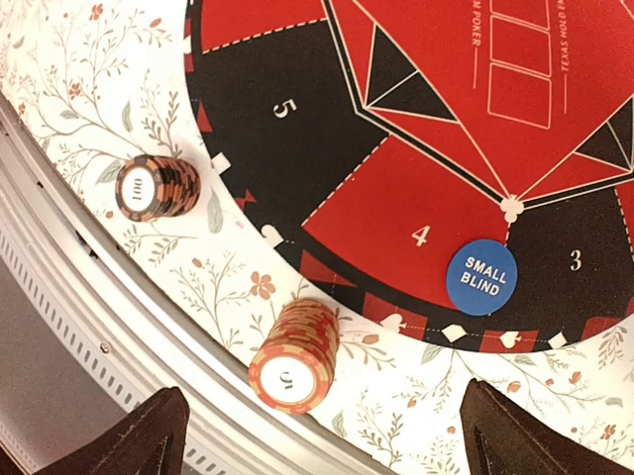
Left or right: which way must the jaws travel to line up with the blue button?
Right.
Quick check: fingertips to the blue button, along the approach axis, how far?
4.0 in.
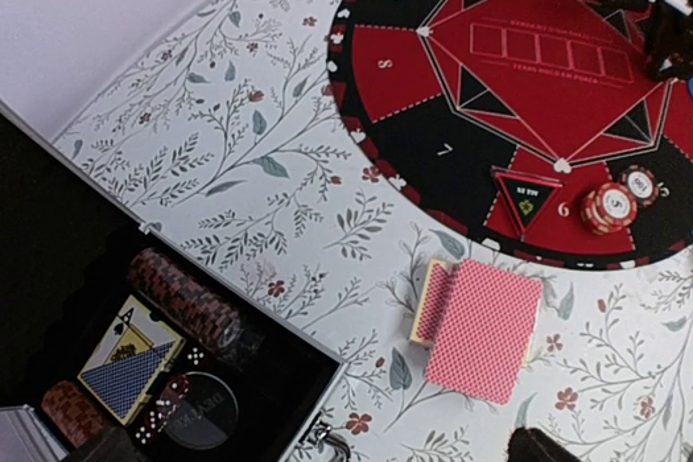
Left or right: which way must the jaws travel to line up with the case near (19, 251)?
Left.
Quick check: fingertips to the case, along the approach axis, how far?
6.0 in.
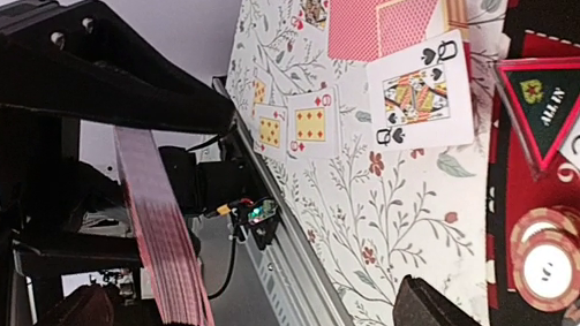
Left or right: which way must the jaws travel to line up with the red-backed card near (352, 32)?
Right.
Quick check: fingertips to the red-backed card near (352, 32), along the approach axis, how far?
9.8 in.
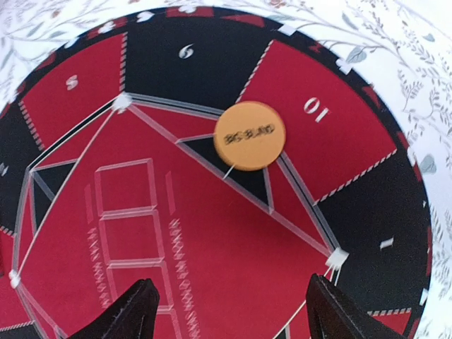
Left or right: which way must the jaws travel to line up with the orange round button disc?
Right.
Quick check: fingertips to the orange round button disc, along the approach axis, how far?
3.9 in.
